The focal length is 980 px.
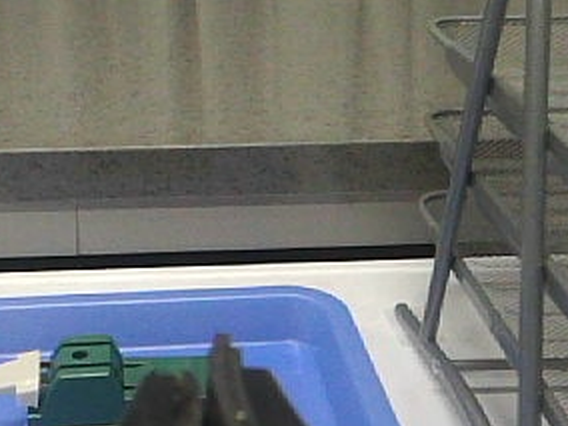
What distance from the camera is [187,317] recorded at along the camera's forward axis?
61.2cm

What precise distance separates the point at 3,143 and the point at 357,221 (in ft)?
0.875

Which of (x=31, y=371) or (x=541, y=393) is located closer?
(x=541, y=393)

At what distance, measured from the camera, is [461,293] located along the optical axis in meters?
0.686

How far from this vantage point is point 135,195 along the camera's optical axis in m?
0.706

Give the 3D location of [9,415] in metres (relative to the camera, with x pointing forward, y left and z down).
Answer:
(0.540, 0.154, 0.113)

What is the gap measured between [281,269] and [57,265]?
16.8 centimetres

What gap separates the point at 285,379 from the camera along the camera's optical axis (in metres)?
0.581

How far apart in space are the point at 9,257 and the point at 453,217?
1.098ft

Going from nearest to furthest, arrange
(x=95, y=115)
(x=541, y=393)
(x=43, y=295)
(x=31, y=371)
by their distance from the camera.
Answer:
(x=541, y=393), (x=31, y=371), (x=43, y=295), (x=95, y=115)

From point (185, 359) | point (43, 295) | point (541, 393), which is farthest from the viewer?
point (43, 295)

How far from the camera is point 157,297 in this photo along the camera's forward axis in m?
0.613

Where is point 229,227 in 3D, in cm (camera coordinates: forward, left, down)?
(73.0, 4.1, 1.0)

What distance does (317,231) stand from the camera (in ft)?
2.431

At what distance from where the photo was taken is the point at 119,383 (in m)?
0.505

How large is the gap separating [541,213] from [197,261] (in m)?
0.355

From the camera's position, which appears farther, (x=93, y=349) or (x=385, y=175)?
(x=385, y=175)

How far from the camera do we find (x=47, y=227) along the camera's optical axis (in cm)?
70.9

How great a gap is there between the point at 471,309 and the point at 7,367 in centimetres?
31.3

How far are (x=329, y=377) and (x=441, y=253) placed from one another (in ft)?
0.325

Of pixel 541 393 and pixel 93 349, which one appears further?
pixel 93 349

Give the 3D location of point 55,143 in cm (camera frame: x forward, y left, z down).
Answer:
(69.5, 16.5, -5.0)

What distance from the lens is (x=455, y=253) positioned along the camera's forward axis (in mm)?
590
